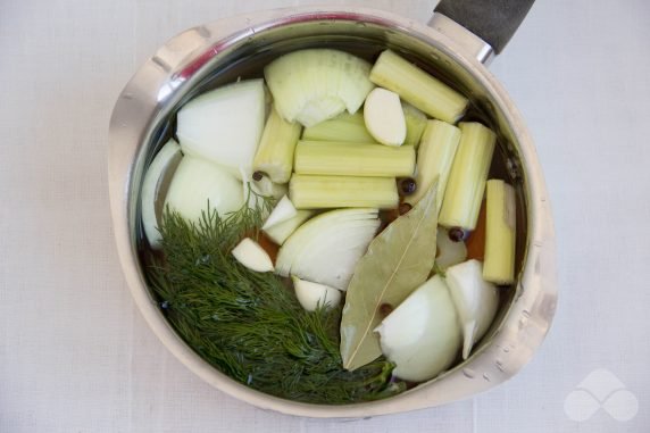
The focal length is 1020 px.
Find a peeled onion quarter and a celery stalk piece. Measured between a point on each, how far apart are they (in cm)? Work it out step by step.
Peeled onion quarter: at (422, 333), depth ≈ 40.5 cm
Celery stalk piece: at (353, 159), depth ≈ 41.3 cm
Offset in the image plane ≈ 7.4 cm
Depth offset = 41.3 − 40.5 = 0.8 cm
Distance = √(offset in the image plane² + depth offset²) = √(7.4² + 0.8²) = 7.4 cm
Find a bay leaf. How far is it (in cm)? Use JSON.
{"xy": [386, 277], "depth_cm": 40.6}
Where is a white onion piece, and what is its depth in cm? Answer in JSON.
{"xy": [317, 84], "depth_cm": 41.2}
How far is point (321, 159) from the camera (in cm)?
41.3
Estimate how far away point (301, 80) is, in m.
0.413
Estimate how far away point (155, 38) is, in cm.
44.6
